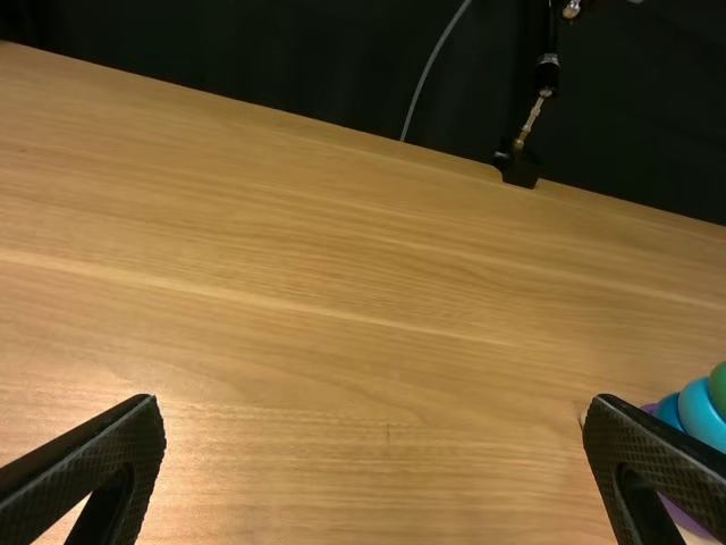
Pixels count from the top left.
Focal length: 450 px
Operator: For this image, determine the depth of the spot at pixel (x=381, y=254).
A) 38.7 cm
B) 19.0 cm
C) 78.5 cm
Robot: A
Operator: For this image, determine the depth of the spot at pixel (x=601, y=210).
A) 60.8 cm
B) 35.0 cm
Robot: A
Operator: For this image, determine the depth of the spot at pixel (x=344, y=141).
A) 38.0 cm
B) 55.2 cm
C) 26.1 cm
Robot: B
Operator: For this image, determine the depth of the spot at pixel (x=479, y=150).
A) 48.0 cm
B) 33.8 cm
C) 68.1 cm
Robot: C
Operator: For this image, determine the depth of the spot at pixel (x=605, y=437).
A) 3.4 cm
B) 7.5 cm
Robot: B
Operator: For this image, determine the depth of the spot at pixel (x=184, y=181).
A) 22.8 cm
B) 67.1 cm
C) 39.1 cm
D) 13.3 cm
Robot: C
